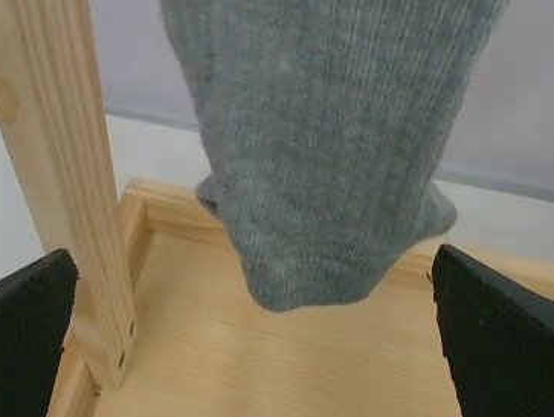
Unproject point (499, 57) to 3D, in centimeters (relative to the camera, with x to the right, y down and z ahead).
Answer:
(17.1, -11.6, 46.0)

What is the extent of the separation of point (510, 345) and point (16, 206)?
443 mm

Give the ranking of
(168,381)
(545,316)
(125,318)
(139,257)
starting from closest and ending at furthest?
(545,316)
(125,318)
(168,381)
(139,257)

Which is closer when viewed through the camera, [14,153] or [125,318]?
[14,153]

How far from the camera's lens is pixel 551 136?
0.518 m

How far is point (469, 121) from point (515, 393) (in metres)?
0.442

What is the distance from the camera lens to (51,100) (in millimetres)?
186

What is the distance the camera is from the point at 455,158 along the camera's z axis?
0.550 meters

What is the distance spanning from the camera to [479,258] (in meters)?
0.445

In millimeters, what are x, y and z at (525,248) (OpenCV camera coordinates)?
(212, 33, 518)

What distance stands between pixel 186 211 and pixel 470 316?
0.337 meters

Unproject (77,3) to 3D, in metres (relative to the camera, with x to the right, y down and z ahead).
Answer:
(-0.064, -0.065, 0.186)

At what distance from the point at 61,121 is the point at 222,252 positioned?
0.278 meters

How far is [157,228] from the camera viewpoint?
0.464 m

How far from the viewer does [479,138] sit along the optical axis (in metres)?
0.529

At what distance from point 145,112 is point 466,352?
468 mm

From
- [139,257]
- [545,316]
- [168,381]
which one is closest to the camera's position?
[545,316]

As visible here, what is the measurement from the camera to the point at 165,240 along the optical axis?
46.7 centimetres

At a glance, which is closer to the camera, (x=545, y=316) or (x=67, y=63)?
(x=545, y=316)

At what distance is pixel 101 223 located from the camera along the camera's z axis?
10.84 inches

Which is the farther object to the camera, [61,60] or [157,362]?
[157,362]

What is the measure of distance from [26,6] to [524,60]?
1.315 ft

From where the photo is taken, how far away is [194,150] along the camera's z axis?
1.739ft
